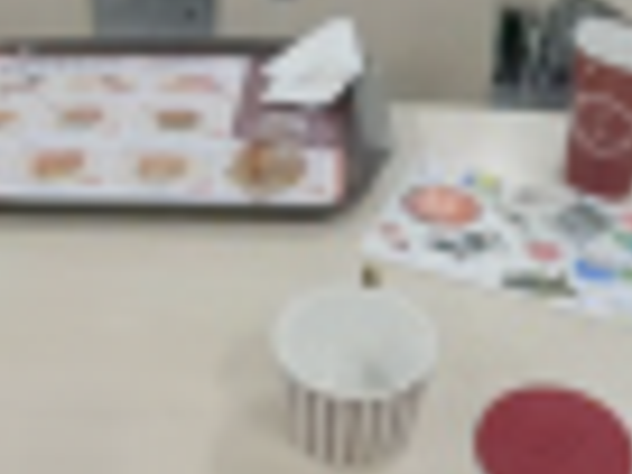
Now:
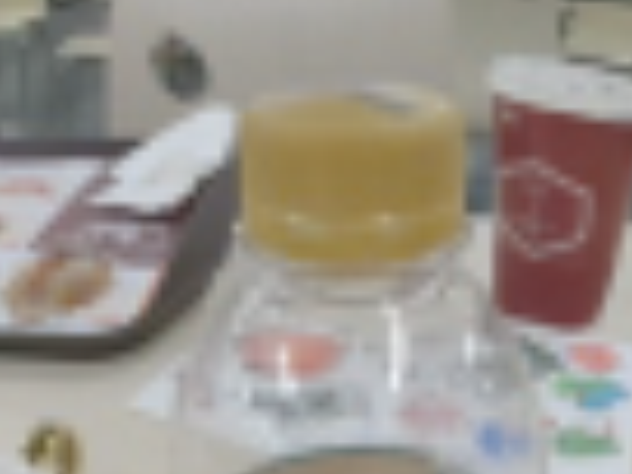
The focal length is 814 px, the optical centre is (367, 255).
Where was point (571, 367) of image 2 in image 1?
[620, 225]
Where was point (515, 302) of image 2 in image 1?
[580, 179]
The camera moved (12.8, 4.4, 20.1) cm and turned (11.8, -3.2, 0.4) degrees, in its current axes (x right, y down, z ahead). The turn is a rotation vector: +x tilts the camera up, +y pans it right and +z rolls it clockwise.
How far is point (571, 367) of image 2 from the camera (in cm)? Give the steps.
In image 1: (620, 225)
Lens distortion: too large to triangulate
Depth: about 38.3 cm
